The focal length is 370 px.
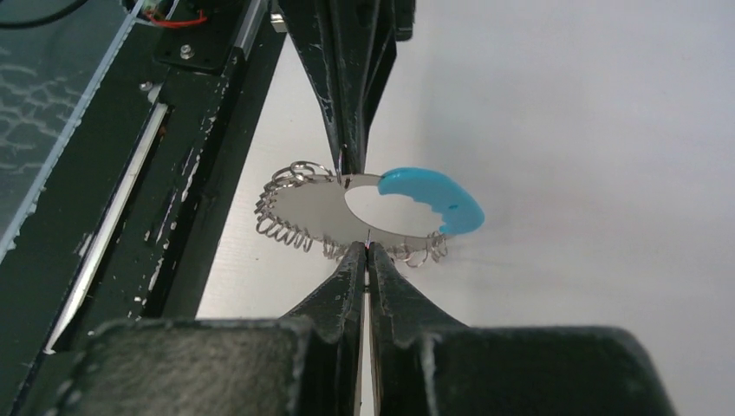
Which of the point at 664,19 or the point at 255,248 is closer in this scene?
the point at 255,248

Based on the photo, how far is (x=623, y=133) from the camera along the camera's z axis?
410mm

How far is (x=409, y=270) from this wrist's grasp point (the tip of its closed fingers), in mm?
188

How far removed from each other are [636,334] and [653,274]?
64mm

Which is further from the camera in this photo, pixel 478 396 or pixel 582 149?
pixel 582 149

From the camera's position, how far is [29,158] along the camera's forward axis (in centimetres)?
32.9

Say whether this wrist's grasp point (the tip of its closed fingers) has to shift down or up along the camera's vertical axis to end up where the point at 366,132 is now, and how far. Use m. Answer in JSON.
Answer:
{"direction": "up", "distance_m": 0.058}

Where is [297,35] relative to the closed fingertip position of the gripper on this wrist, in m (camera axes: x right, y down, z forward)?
(-0.029, -0.090, 0.008)

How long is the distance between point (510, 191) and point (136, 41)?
1.368 ft

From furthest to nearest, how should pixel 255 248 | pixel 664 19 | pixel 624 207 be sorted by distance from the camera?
pixel 664 19
pixel 624 207
pixel 255 248

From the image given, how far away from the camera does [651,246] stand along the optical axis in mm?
362

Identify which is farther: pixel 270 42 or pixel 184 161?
pixel 270 42

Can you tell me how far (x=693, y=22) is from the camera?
487mm

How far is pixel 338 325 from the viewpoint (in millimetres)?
73

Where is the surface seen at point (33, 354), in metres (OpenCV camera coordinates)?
(-0.252, 0.109, 0.275)

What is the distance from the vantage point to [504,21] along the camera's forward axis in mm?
456

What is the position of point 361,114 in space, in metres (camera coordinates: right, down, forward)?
(-0.004, -0.046, 0.182)

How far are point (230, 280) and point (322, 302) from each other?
25.2cm

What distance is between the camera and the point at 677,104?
432 mm

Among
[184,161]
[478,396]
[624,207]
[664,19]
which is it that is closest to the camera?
[478,396]

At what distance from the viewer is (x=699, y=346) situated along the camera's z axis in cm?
33.0

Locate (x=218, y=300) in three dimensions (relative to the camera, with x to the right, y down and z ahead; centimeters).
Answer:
(-12.6, 7.6, 30.6)

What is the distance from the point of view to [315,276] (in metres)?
0.320

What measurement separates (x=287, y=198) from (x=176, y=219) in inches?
6.78

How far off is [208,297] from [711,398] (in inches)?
17.04

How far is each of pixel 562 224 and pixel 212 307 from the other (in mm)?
328

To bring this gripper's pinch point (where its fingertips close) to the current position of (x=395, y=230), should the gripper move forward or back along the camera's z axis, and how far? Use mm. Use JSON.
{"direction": "forward", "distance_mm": 191}
